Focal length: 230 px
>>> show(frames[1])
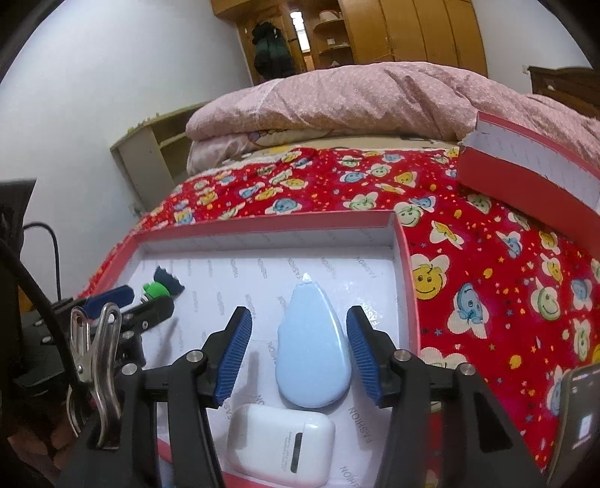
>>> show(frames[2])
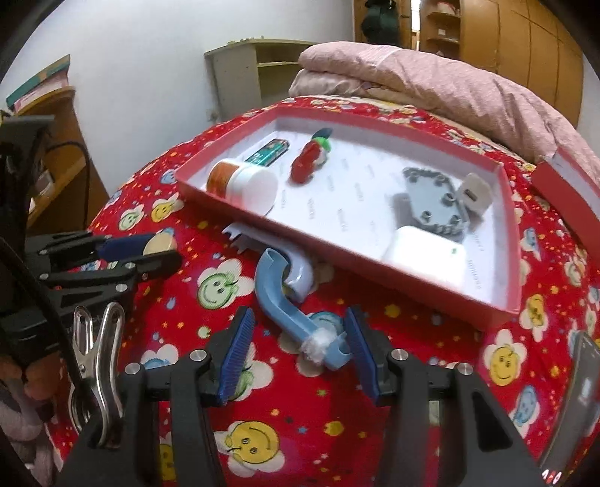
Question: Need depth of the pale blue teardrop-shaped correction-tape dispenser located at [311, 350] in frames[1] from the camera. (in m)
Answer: 0.12 meters.

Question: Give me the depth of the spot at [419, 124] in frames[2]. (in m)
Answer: 0.34 meters.

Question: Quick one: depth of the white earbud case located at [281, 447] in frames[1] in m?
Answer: 0.08 meters.

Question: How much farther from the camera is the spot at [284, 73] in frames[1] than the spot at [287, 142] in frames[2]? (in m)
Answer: 1.95 meters.

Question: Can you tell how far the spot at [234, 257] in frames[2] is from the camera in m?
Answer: 0.16 meters.

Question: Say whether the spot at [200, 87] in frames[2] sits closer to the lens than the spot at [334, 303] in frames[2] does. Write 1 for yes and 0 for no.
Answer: 0

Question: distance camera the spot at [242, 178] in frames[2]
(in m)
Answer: 0.15 meters.

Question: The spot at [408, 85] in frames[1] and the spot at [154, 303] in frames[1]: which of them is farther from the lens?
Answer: The spot at [408, 85] in frames[1].

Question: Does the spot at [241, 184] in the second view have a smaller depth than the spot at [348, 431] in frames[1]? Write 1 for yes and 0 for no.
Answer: 0

